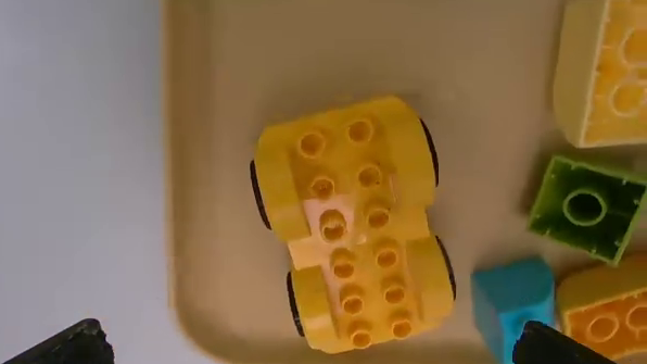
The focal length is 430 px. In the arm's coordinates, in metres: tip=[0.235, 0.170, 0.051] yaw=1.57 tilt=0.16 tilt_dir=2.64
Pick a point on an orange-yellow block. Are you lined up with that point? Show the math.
Orange-yellow block: pixel (607, 306)
Going straight down, the gripper lands at: (297, 238)
Offset right in the picture ≈ 0.126 m
Offset up in the picture ≈ -0.037 m
Picture right, in the arm's axes = (cos(yaw), sin(yaw)) = (cos(1.57), sin(1.57)) = (0.001, 1.000)
Picture up, in the arm's axes = (-sin(yaw), cos(yaw)) = (-1.000, 0.001)
Move = offset right · picture right + offset up · picture up = 0.126 · (0.001, 1.000) + (-0.037) · (-1.000, 0.001) = (0.037, 0.126) m
Target = tip + move = (0.235, 0.170) + (0.037, 0.126) = (0.272, 0.296) m
Distance to move = √(0.037² + 0.126²) = 0.131 m
Lined up (within 0.02 m)? 0.131 ≥ 0.02, so no
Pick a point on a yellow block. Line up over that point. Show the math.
Yellow block: pixel (609, 73)
Going straight down, the gripper lands at: (297, 238)
Offset right in the picture ≈ 0.106 m
Offset up in the picture ≈ 0.055 m
Picture right, in the arm's axes = (cos(yaw), sin(yaw)) = (cos(1.57), sin(1.57)) = (0.001, 1.000)
Picture up, in the arm's axes = (-sin(yaw), cos(yaw)) = (-1.000, 0.001)
Move = offset right · picture right + offset up · picture up = 0.106 · (0.001, 1.000) + 0.055 · (-1.000, 0.001) = (-0.055, 0.106) m
Target = tip + move = (0.235, 0.170) + (-0.055, 0.106) = (0.180, 0.276) m
Distance to move = √((-0.055)² + 0.106²) = 0.119 m
Lined up to begin with (within 0.02 m)? 0.119 ≥ 0.02, so no
